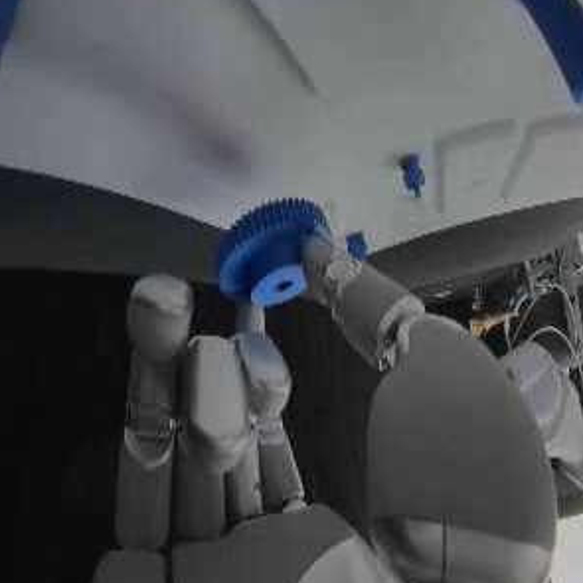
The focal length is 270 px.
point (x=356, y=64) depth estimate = 4 in.
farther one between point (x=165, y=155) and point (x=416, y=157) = Point (x=416, y=157).
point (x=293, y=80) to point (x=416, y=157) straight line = 4 in.
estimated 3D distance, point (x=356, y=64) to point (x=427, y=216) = 7 in.
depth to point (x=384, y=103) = 5 in.
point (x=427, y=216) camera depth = 10 in.
